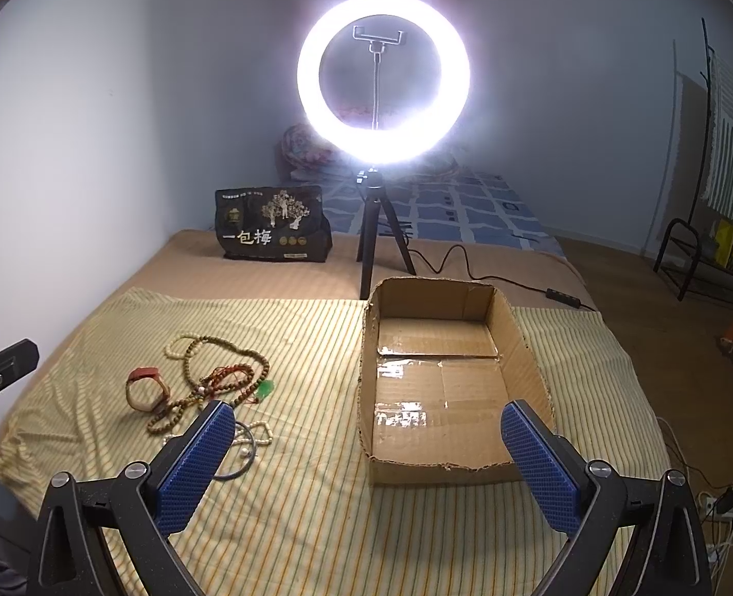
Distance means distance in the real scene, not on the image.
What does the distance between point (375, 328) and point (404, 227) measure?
461 mm

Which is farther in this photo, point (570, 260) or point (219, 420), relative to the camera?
point (570, 260)

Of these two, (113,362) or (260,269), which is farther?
(260,269)

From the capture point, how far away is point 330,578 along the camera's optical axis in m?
0.175

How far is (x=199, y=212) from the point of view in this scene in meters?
0.817

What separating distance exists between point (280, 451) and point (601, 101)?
2054mm

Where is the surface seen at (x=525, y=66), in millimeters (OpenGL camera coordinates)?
(826, 1229, -1174)

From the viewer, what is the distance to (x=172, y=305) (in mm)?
483

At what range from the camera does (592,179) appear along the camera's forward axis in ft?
4.597

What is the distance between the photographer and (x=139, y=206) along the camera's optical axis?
585 mm

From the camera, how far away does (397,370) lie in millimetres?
363

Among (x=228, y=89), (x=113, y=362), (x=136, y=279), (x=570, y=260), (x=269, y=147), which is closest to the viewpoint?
(x=113, y=362)

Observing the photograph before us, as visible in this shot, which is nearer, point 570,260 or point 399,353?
point 399,353

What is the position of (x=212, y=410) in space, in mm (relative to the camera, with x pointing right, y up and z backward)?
(-51, -36, -90)

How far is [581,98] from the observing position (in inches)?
46.01

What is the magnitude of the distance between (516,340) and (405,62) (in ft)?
4.716

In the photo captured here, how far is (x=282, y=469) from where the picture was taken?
0.261 meters

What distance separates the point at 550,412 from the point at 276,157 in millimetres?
1313

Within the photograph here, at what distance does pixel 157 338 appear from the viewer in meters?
0.410

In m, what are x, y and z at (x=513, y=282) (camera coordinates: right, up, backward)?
(0.271, 0.031, -0.543)

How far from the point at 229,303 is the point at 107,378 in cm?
23.9

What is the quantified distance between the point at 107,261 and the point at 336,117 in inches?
21.99

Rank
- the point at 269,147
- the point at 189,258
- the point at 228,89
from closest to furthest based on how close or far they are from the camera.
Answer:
the point at 189,258 < the point at 228,89 < the point at 269,147
